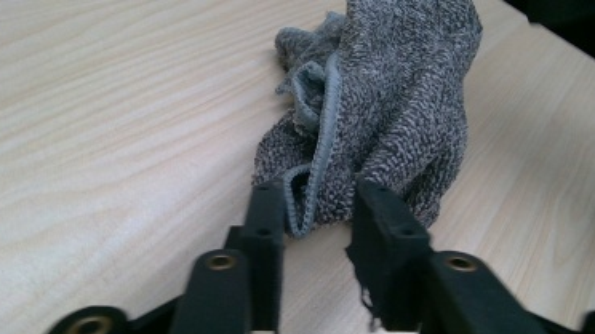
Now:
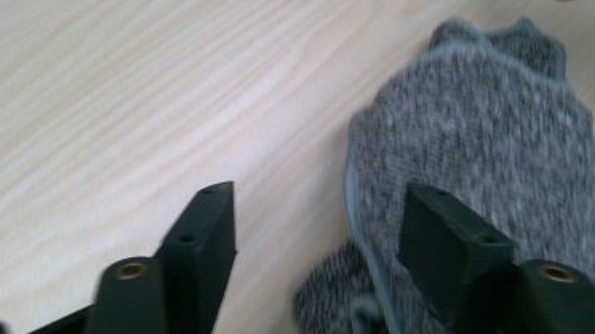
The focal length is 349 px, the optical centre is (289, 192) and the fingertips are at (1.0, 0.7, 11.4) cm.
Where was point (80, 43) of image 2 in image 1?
[80, 34]
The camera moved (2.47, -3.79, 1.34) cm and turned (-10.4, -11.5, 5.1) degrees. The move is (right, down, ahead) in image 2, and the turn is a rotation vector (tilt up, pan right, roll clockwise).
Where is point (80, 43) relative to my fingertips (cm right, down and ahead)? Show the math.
Match in image 1: (80, 34)
Lens distortion: small
With the camera's turn undone = (80, 34) rotated by (10.4, 11.5, -5.1) degrees = (136, -12)
Parallax in x = 136 - 80 = 56 px
Pixels from centre = 136 - 289 = -153 px
Depth = (focal length * move right - pixels from centre * move ahead) / parallax = (349 * 2.47 - (-153) * 1.34) / 56 = (862.03 - (-205.02)) / 56 = 1067.05 / 56 = 19.1 cm
Right of the camera ~ -11.6 cm
Down from the camera ~ -8.2 cm
From the fingertips = (right, down, depth) - fingertips = (-11.6, -8.2, 19.1) - (1.0, 0.7, 11.4) = (-12.6, -8.9, 7.7) cm
Between the fingers? no
